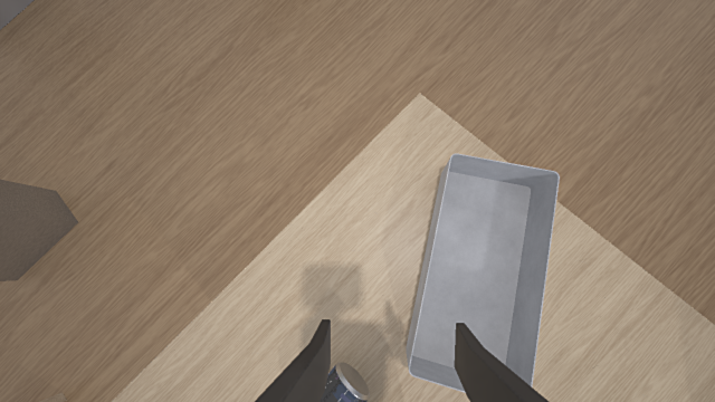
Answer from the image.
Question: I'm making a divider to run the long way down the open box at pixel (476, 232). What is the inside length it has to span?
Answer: 31.3 centimetres

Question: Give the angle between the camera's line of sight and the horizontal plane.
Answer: 77°

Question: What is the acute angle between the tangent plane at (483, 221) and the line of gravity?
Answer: 90°

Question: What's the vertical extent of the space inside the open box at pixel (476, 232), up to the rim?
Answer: 8.3 centimetres

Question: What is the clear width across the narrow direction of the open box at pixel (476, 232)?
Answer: 14.8 centimetres

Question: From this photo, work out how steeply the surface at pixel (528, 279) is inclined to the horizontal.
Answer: 90°

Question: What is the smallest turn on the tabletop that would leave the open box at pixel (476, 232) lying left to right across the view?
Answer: 76°

